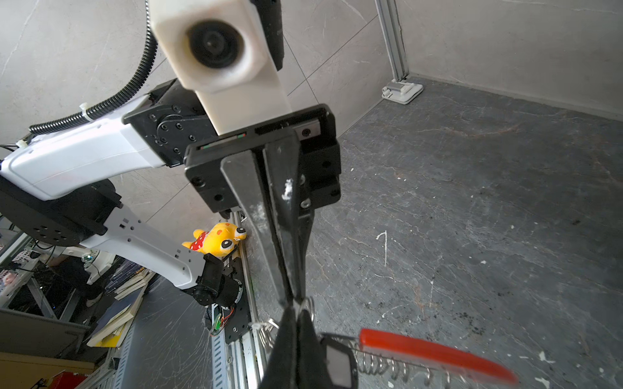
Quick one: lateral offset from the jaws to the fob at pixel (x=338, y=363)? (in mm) 12 millimetres to the right
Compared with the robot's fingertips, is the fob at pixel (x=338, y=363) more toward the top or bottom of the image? bottom
